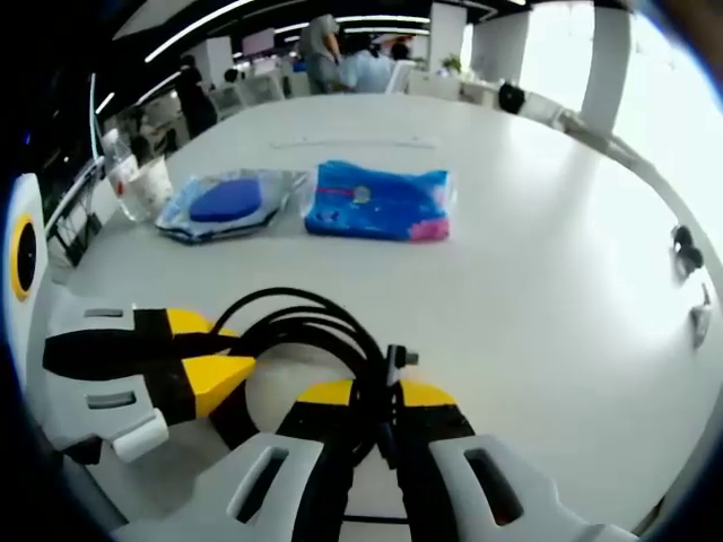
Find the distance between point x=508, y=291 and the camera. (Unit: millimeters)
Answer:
Point x=508, y=291 sits about 173 mm away.
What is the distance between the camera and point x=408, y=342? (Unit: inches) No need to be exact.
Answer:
Estimated at 6 in.
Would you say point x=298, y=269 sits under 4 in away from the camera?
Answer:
no
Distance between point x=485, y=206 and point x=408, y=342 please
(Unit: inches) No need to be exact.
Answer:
Roughly 7 in in a straight line.
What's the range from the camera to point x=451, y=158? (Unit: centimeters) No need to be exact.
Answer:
The camera is 32 cm from point x=451, y=158.
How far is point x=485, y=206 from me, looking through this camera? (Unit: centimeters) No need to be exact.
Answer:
The camera is 24 cm from point x=485, y=206.
